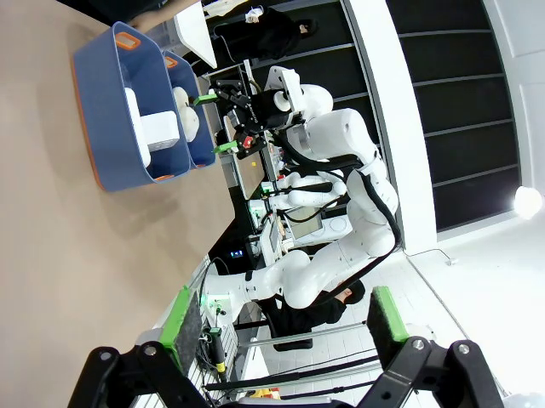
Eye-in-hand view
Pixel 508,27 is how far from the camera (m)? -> 2.819 m
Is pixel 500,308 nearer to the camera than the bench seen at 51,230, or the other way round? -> the bench seen at 51,230
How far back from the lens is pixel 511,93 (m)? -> 3.403 m
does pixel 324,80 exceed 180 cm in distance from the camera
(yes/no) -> yes
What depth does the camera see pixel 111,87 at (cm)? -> 38.3 cm
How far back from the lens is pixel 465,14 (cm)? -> 324.0 cm
